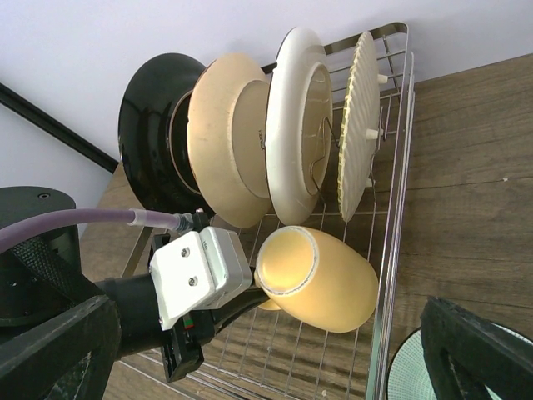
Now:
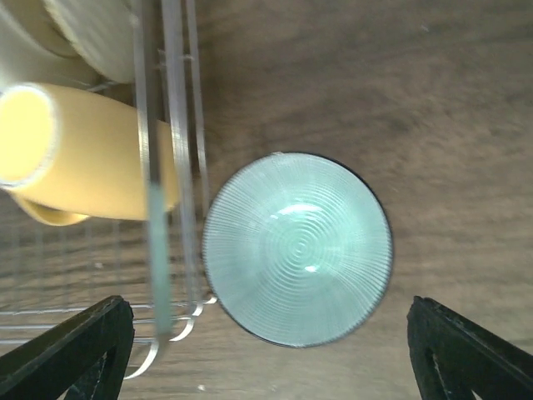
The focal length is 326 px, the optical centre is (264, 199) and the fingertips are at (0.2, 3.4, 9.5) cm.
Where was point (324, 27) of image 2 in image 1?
[525, 216]
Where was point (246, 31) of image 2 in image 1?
[447, 202]
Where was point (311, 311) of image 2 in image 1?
out of view
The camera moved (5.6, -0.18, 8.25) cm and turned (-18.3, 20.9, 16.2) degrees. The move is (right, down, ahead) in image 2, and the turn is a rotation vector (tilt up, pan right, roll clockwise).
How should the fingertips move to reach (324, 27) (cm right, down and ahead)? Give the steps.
Match in image 1: (525, 216)
Lens distortion: small
With the camera's turn undone = (525, 216) rotated by (18.3, -20.9, -16.2) degrees = (360, 67)
Shift in y = 67 − 27 = 40 px
Pixels from centre = 67 − 199 = -132 px
Depth = (focal length × move down − pixels from centre × move ahead) / shift = (326 × (-0.18) − (-132) × 8.25) / 40 = (-58.68 − (-1089)) / 40 = 1030.32 / 40 = 25.8 cm
Right of the camera ≈ 4.8 cm
Down from the camera ≈ -13.8 cm
From the fingertips = (right, down, depth) − fingertips = (4.8, -13.8, 25.8) − (0.2, 3.4, 9.5) = (4.6, -17.2, 16.3) cm
If I closed now, would that point be between the fingertips? no
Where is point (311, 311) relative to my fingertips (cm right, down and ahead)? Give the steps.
Match in image 1: out of view, so can't triangulate
Depth ≈ 19.7 cm
Right of the camera = (x − centre x) × depth / focal length = (311 − 264) × 19.7 / 326 = 2.8 cm
Down from the camera = (y − centre y) × depth / focal length = (311 − 199) × 19.7 / 326 = 6.8 cm
From the fingertips = (right, down, depth) − fingertips = (2.8, 6.8, 19.7) − (0.2, 3.4, 9.5) = (2.6, 3.4, 10.2) cm
If I closed now, would that point be between the fingertips? no
